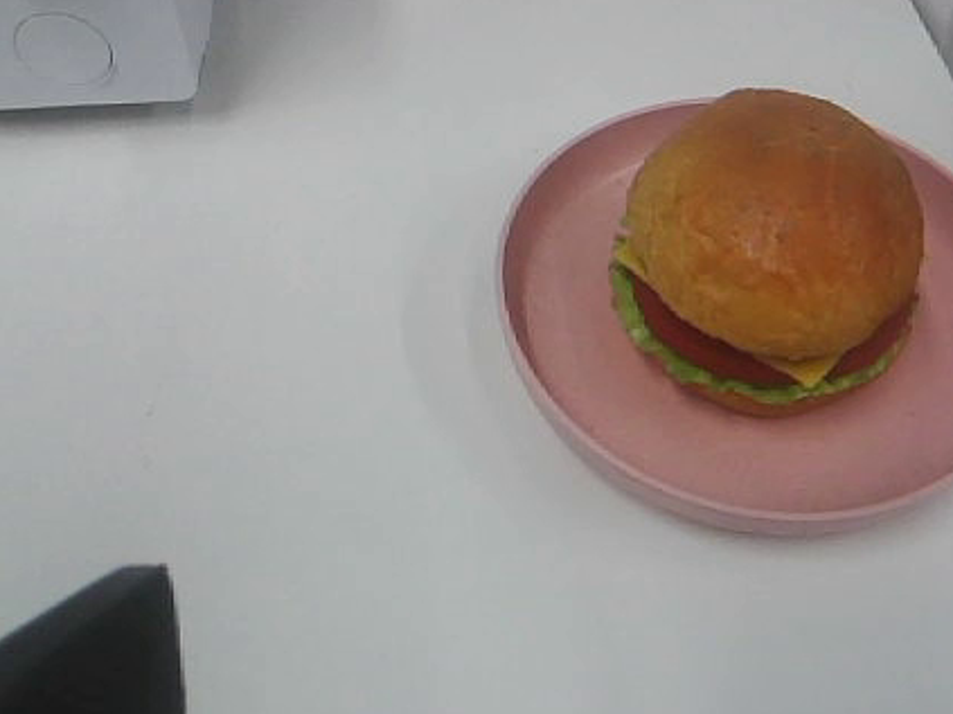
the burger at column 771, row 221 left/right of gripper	right
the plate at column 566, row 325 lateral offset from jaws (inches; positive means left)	0.4
